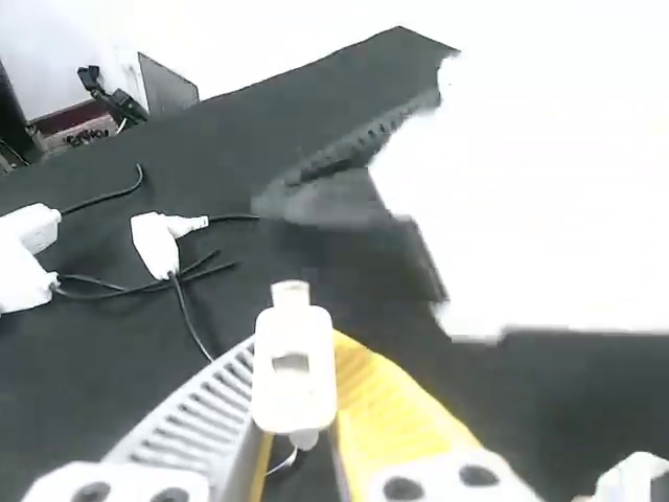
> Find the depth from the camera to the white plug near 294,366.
about 9.7 cm
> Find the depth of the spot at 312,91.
about 55.8 cm
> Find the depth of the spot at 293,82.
about 57.1 cm
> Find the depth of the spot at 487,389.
about 31.7 cm
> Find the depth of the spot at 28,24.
about 126.0 cm
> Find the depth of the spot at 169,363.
about 31.7 cm
